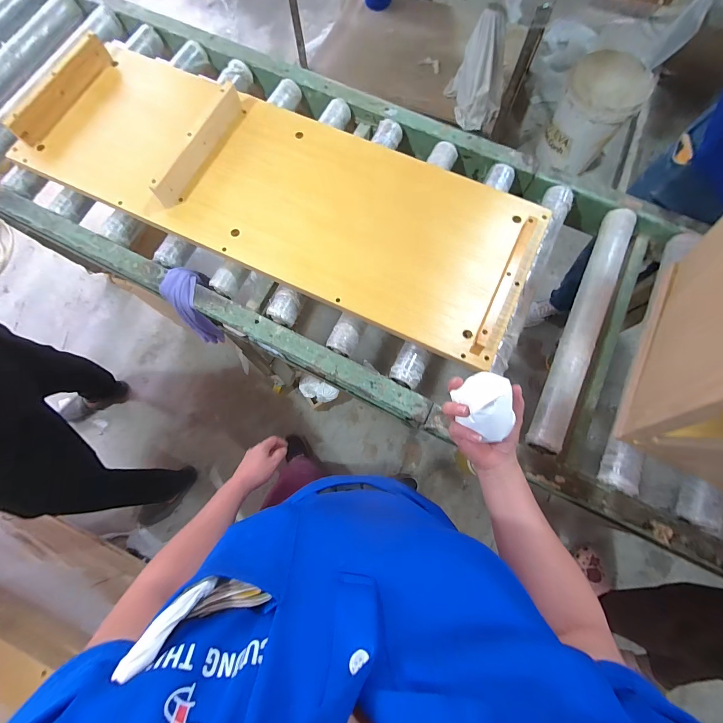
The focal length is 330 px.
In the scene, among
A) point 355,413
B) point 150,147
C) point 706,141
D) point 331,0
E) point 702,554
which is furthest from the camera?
point 331,0

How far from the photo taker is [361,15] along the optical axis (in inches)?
65.16

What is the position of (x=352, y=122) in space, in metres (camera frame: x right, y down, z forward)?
(-0.022, -0.624, 0.869)

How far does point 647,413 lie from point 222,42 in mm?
1336

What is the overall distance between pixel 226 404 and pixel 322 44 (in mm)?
1758

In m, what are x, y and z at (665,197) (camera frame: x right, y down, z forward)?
(0.710, -0.383, 0.775)

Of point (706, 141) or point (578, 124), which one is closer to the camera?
point (706, 141)

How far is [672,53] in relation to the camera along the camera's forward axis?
1.484m

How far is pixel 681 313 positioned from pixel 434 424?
46.5cm

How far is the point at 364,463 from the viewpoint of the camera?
4.346ft

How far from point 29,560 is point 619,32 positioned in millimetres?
2987

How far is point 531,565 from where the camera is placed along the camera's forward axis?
391 millimetres

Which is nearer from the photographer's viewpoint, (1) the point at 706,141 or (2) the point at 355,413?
(1) the point at 706,141

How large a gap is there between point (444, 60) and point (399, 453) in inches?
71.79

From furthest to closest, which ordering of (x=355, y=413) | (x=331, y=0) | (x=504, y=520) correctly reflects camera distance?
(x=331, y=0), (x=355, y=413), (x=504, y=520)

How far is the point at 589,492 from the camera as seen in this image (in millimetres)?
611

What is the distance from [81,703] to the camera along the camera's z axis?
158 millimetres

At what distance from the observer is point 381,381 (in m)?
0.669

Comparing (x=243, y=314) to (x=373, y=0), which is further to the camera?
(x=373, y=0)

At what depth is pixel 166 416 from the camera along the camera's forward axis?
1413 mm

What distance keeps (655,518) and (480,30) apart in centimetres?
165.2

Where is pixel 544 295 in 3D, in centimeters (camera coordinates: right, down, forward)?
(80.9, -29.2, 147.1)

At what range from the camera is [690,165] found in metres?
0.710
